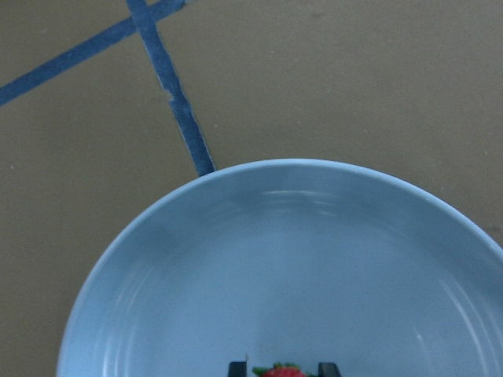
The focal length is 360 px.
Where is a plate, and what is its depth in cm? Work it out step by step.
Location: (276, 260)
Edges: (279, 160), (279, 362)
Size in pixels = 362 - 160 = 202 px
Real size ≈ 9.0 cm
Depth = focal length × real size / size in pixels = 360 × 9.0 / 202 = 16.0 cm
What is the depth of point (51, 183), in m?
0.191
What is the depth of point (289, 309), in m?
0.162
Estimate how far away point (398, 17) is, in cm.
16.8
